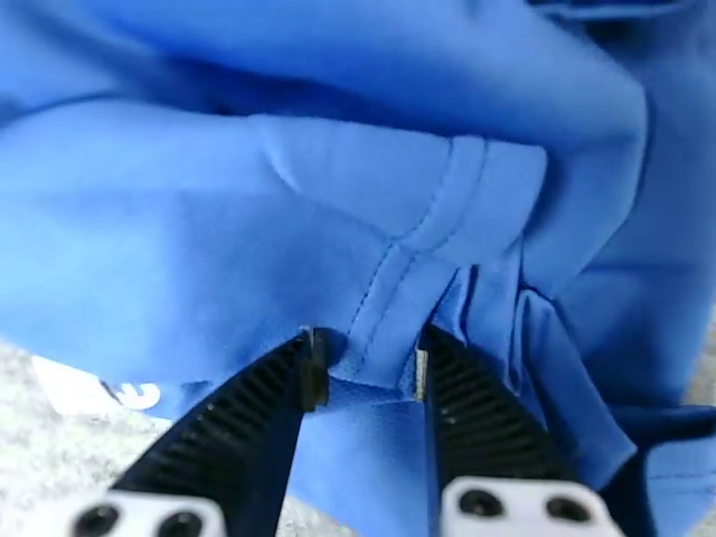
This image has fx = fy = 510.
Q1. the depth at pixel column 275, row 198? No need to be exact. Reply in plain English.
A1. I'd say 11 centimeters.

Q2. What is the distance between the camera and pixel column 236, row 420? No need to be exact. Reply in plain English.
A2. Roughly 10 centimeters.

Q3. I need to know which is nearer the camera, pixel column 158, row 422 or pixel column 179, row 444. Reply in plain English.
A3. It's pixel column 179, row 444.

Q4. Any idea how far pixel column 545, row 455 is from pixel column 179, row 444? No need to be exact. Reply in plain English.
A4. Straight line: 6 centimeters.

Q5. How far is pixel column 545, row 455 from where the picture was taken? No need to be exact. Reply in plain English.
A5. About 9 centimeters.

